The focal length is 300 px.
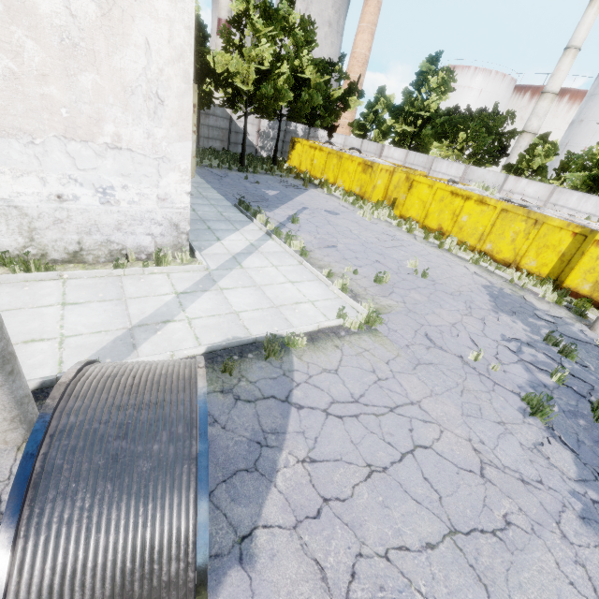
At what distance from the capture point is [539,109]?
4094 centimetres

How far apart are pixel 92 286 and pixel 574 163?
1042 inches

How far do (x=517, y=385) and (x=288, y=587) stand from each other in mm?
5979

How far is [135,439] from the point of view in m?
1.71

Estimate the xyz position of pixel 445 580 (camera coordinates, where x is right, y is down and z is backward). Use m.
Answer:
(1.55, 2.97, -3.16)

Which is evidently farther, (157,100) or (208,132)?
(208,132)

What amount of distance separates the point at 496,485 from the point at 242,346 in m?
4.45

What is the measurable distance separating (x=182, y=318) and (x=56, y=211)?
3.46 metres

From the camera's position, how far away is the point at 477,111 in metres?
23.9

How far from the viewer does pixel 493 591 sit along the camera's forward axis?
316 cm

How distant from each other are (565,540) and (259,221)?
38.1ft

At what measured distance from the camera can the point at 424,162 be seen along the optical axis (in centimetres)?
2469

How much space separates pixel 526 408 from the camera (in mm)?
5793

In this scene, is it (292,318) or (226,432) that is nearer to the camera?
(226,432)

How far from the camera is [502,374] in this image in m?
6.54

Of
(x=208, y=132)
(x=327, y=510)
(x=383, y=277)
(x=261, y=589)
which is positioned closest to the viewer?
(x=261, y=589)

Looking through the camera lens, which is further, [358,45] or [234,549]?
[358,45]

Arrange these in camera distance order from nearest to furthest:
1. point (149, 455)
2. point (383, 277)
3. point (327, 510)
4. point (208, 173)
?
1. point (149, 455)
2. point (327, 510)
3. point (383, 277)
4. point (208, 173)

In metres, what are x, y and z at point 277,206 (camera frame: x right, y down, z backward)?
(-1.11, -4.71, -15.15)

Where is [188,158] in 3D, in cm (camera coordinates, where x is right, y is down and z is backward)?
(-256, -325, -691)

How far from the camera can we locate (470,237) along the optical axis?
50.1 ft

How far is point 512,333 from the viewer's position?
8.31 metres

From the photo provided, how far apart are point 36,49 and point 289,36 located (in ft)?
79.7
